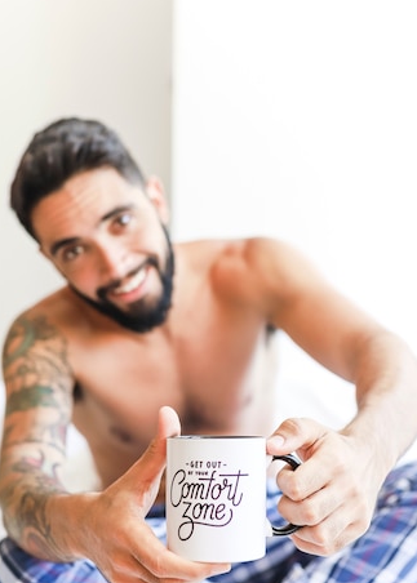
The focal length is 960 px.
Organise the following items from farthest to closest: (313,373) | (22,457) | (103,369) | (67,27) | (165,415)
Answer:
(67,27), (313,373), (103,369), (22,457), (165,415)

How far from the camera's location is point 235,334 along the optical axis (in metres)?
1.40

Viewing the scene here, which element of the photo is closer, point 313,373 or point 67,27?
point 313,373

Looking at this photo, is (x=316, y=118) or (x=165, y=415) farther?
(x=316, y=118)

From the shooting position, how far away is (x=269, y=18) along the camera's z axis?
6.95 ft

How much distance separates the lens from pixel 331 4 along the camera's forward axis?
81.9 inches

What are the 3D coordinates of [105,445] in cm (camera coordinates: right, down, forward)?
(-15, 23, 140)

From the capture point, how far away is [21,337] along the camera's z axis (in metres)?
1.34

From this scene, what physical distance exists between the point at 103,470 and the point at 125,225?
0.38 m

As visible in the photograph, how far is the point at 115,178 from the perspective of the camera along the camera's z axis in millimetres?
1316

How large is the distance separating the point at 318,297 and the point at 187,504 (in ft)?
1.99

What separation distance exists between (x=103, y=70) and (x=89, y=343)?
1306 millimetres

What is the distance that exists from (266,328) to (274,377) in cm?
13

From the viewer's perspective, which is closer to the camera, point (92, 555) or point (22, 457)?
point (92, 555)

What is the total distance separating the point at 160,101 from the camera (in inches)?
97.5

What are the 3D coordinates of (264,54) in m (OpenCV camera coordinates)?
(0.12, -0.52, 2.13)

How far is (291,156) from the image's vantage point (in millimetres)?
2123

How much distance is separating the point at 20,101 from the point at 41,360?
1352mm

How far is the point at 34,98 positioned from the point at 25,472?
159cm

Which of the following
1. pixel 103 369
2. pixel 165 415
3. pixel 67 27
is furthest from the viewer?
pixel 67 27

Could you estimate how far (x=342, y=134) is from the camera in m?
2.08

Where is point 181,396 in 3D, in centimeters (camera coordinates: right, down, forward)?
(-4, 15, 138)

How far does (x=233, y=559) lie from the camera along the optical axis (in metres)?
0.69
